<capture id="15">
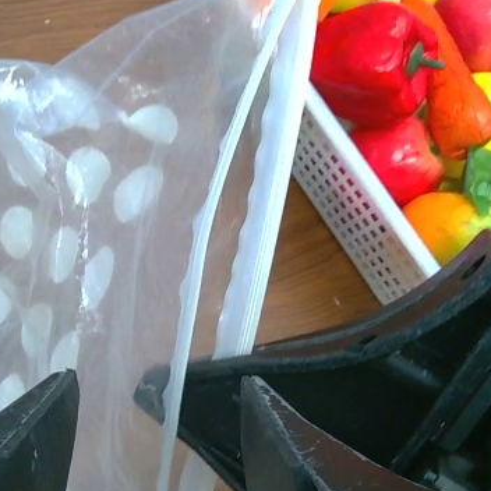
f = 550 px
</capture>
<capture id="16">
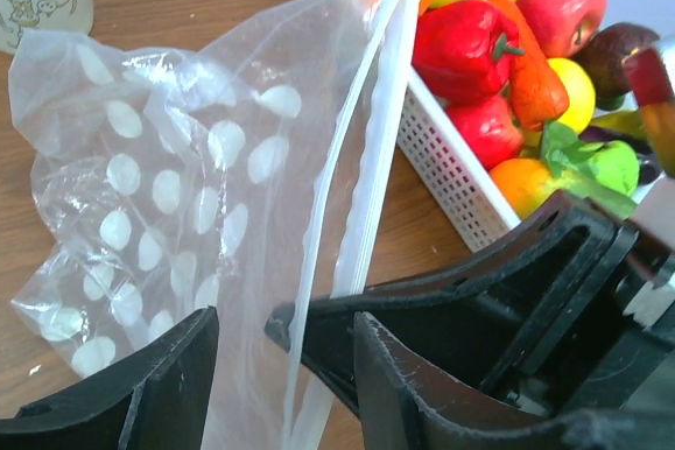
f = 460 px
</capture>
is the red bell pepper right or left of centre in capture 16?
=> right
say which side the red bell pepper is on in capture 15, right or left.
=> right
